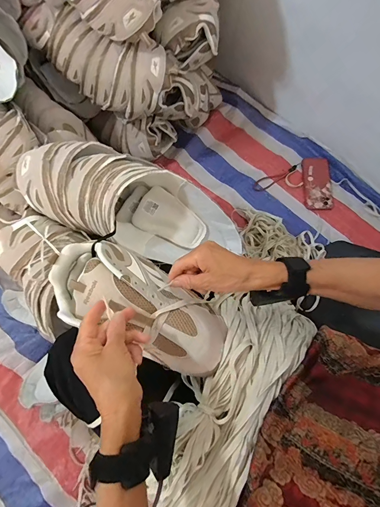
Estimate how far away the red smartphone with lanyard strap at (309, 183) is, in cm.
84.8
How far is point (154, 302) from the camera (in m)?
0.366
